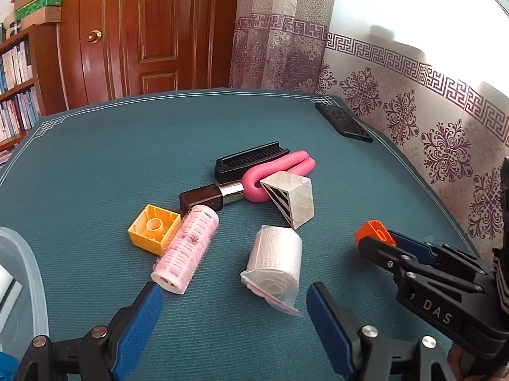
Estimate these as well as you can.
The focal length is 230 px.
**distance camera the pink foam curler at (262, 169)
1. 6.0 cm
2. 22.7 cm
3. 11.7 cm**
2.

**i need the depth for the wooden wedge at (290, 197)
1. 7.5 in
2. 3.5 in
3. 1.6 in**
1.

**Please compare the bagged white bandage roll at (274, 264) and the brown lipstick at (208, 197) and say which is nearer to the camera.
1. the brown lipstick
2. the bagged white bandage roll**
2.

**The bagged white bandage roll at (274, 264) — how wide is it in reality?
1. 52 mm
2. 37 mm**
2.

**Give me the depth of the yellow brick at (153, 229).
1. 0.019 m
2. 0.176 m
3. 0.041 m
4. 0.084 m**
2.

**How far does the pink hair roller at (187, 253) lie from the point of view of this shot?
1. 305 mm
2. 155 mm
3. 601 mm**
2.

